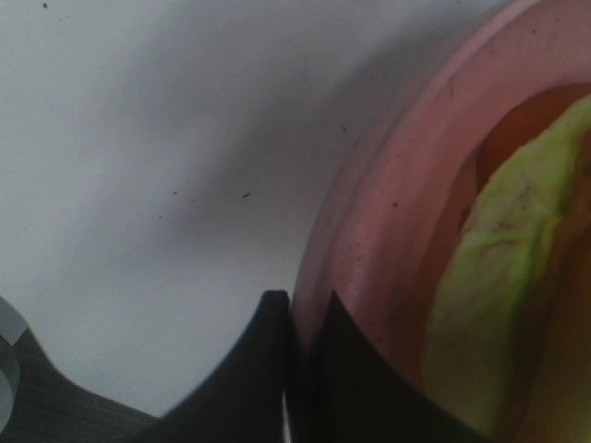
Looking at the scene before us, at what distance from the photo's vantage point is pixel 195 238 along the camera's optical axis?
0.203 m

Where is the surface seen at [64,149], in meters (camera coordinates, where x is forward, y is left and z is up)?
(0.174, 0.086, 0.020)

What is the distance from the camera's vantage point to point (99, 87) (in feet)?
0.561

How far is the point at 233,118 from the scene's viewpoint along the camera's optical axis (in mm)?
192

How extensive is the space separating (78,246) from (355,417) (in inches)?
6.11

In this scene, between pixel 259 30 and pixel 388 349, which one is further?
pixel 259 30

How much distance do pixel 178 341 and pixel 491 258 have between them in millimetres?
149

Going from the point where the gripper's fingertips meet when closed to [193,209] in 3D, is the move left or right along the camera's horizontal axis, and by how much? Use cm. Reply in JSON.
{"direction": "left", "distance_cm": 4.4}

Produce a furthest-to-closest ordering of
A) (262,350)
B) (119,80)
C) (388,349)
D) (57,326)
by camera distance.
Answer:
(57,326)
(119,80)
(388,349)
(262,350)

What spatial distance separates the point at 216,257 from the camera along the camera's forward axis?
209mm

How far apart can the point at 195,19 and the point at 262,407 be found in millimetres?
150

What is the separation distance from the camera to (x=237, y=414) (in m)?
0.065

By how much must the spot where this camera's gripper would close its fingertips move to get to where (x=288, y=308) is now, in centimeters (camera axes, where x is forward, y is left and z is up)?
(-1.6, 0.2, 0.7)

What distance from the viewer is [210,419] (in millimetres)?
64

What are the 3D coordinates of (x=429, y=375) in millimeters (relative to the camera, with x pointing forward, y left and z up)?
(125, -36, -46)

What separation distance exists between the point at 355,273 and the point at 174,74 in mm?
109

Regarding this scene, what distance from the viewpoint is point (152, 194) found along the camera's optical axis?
19.0 centimetres

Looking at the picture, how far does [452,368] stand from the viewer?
12.4cm

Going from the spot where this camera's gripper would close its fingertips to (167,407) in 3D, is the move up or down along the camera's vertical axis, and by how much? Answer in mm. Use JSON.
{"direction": "down", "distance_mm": 66}

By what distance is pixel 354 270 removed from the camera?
12.3 cm

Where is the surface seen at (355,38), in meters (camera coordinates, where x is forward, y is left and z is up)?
(0.201, -0.026, 0.072)

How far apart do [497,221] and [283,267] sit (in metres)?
0.121

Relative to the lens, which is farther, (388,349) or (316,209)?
(316,209)

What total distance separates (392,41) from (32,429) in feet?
0.766

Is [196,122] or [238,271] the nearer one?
[196,122]

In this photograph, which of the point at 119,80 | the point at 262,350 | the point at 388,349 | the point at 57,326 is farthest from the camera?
the point at 57,326

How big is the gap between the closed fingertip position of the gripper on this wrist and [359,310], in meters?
0.018
